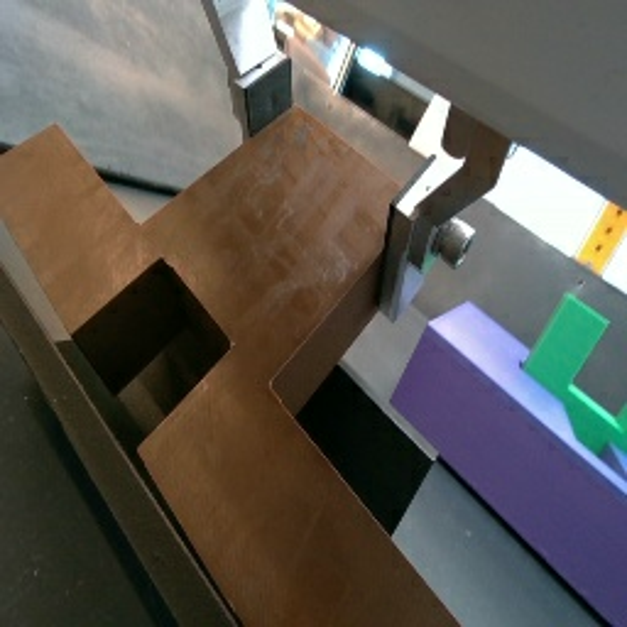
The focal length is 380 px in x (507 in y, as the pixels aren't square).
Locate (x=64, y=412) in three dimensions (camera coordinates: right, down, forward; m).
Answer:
(-0.053, 0.017, 0.083)

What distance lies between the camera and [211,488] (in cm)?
8.2

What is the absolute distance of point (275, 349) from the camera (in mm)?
97

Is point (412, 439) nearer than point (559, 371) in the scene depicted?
Yes

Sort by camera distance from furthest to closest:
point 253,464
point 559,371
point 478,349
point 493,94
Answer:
point 559,371 → point 478,349 → point 253,464 → point 493,94

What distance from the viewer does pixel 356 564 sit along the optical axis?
0.074 metres

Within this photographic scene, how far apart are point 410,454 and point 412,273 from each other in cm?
4.6

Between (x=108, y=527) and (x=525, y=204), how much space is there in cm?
66.9

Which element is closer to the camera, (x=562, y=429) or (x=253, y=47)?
(x=253, y=47)

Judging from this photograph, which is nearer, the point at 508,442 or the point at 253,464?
the point at 253,464

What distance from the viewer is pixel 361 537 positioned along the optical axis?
76 millimetres

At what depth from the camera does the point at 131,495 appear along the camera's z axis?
7.6 cm

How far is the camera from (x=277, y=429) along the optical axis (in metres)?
0.087

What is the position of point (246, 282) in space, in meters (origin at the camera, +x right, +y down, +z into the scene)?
(-0.017, -0.006, 0.106)

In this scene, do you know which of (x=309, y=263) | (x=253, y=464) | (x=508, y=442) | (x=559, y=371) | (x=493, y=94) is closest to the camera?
(x=493, y=94)

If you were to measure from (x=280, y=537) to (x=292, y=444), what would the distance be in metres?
0.015

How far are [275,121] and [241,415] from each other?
8.5 centimetres

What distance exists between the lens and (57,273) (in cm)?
10.7

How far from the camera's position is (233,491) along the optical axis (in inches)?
3.21

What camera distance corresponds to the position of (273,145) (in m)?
0.131

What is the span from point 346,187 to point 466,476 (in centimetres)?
17.9

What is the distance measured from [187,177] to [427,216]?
29.7 cm

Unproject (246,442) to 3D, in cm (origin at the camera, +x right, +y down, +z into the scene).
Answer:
(-1.4, 2.2, 8.6)
